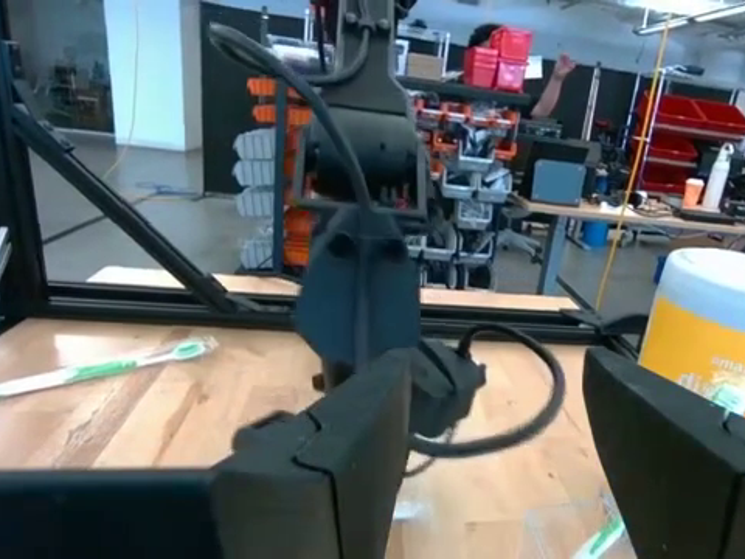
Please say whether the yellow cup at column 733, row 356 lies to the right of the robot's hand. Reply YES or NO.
YES
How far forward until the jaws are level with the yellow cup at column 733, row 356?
17.4 centimetres
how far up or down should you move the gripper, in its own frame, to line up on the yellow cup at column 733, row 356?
9.4 centimetres down
